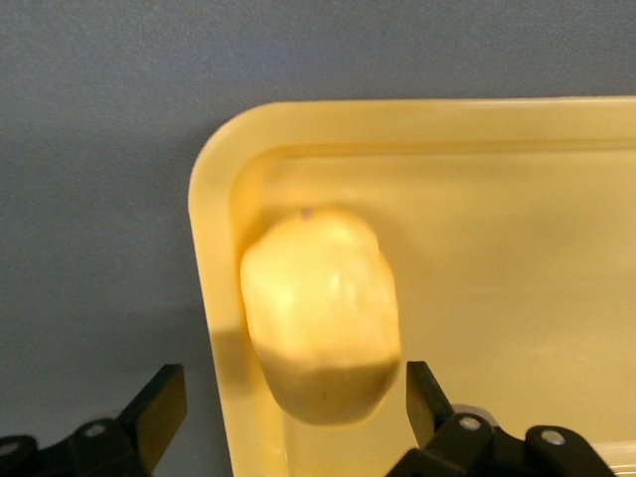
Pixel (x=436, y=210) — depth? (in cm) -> That's 17.2 centimetres.
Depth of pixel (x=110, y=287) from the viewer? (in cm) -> Roughly 18.5 centimetres from the viewpoint.
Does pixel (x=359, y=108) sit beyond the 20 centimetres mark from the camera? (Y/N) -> N
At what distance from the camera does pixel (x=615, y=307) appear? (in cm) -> That's 20.0 centimetres.
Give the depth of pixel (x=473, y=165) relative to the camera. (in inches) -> It's about 6.5 inches away.
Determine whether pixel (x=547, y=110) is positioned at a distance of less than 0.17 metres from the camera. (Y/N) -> Y
